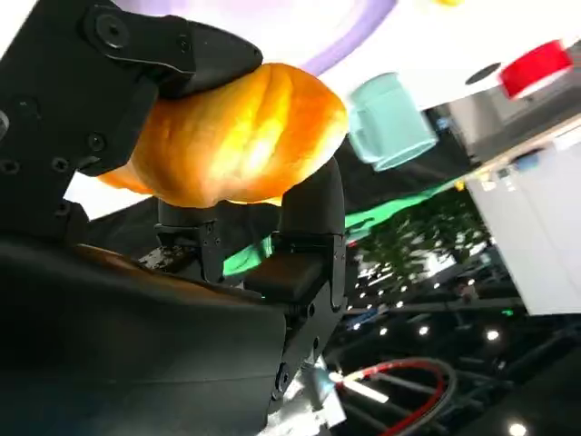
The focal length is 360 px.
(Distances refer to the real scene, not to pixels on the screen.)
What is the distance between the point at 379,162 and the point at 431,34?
142mm

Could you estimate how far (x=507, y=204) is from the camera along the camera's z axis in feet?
7.61

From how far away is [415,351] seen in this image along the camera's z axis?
5405 millimetres

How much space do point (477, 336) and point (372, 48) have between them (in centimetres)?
557.9

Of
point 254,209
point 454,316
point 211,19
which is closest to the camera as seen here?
point 211,19

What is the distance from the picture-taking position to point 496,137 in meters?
2.01

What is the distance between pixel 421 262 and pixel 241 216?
3944mm

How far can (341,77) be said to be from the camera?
382 millimetres

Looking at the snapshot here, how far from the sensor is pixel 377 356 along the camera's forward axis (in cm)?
567.6

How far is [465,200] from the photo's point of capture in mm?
3673

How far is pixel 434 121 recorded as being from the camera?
101.2 centimetres

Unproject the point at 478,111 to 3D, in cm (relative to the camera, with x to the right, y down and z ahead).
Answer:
(108.8, -63.9, 204.3)

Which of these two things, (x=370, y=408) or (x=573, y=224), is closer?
(x=573, y=224)

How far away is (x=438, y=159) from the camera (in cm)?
101.5

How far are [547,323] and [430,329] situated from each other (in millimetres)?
1565

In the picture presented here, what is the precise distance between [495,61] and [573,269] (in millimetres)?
2204

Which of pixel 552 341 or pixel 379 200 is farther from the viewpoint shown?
pixel 552 341

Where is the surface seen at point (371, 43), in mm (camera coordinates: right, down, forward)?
(77, -169, 336)

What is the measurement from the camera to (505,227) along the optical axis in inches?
94.29

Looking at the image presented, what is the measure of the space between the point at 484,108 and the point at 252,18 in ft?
7.14

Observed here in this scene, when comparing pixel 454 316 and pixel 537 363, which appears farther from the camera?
pixel 454 316

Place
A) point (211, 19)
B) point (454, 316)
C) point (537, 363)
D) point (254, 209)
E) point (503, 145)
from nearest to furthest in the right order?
point (211, 19), point (254, 209), point (503, 145), point (537, 363), point (454, 316)

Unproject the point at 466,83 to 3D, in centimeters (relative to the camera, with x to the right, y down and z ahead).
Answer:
(28.6, -22.6, 57.6)
